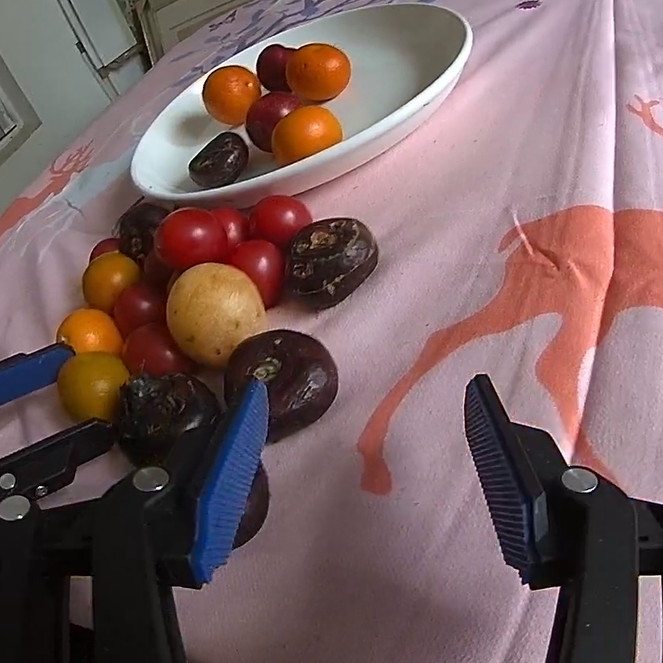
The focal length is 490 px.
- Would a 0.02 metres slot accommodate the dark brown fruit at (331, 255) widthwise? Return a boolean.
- False
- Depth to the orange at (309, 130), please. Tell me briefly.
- Close to 0.249 metres.
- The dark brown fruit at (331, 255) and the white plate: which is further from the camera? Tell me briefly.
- The white plate, by depth.
